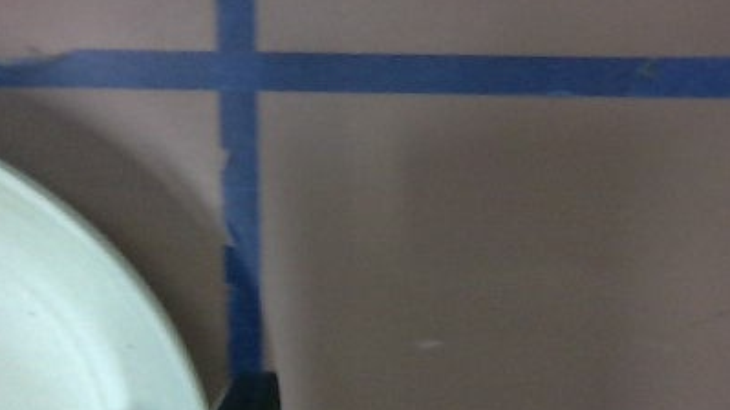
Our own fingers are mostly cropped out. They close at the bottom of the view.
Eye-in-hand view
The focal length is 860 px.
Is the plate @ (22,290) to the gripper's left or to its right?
Left.
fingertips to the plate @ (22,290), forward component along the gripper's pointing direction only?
6 cm.
